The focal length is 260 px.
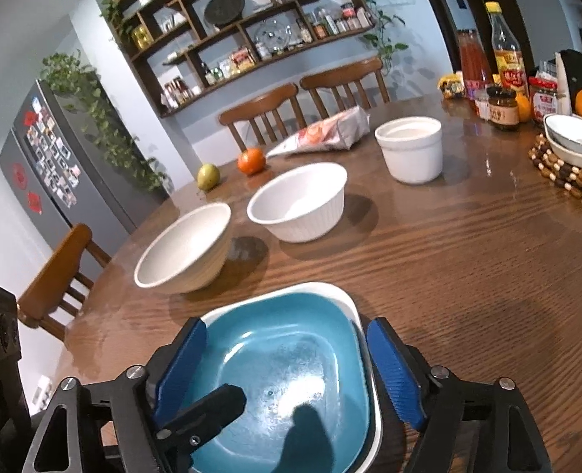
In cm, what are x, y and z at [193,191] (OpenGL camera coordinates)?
(-25.9, 12.3, -64.4)

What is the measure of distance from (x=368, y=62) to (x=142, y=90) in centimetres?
116.6

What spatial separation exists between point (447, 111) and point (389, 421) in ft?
1.810

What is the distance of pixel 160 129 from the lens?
3.971 ft

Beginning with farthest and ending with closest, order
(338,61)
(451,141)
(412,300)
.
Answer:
(338,61), (451,141), (412,300)

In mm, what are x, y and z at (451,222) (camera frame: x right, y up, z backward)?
(146, 15, -202)

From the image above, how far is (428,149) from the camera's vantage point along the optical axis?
0.762ft

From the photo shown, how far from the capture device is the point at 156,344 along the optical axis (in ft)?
0.751

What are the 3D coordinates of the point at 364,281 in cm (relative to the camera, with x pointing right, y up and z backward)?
(5.8, -3.5, -19.4)

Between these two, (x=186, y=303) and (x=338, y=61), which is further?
(x=338, y=61)

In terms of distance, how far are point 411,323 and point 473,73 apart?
0.494 meters

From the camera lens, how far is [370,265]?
0.674ft

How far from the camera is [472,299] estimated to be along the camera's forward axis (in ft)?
0.460

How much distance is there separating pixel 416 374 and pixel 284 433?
0.317 ft

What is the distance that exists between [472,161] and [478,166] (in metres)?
0.017

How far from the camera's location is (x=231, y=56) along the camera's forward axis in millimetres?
1068

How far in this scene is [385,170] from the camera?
0.320m

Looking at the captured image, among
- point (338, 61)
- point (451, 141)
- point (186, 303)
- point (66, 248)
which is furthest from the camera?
point (338, 61)

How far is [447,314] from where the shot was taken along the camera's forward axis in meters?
0.142

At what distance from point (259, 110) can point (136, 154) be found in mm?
750

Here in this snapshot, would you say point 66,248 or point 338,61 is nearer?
point 66,248

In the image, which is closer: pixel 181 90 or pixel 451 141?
pixel 451 141

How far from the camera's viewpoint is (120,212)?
1.101 meters
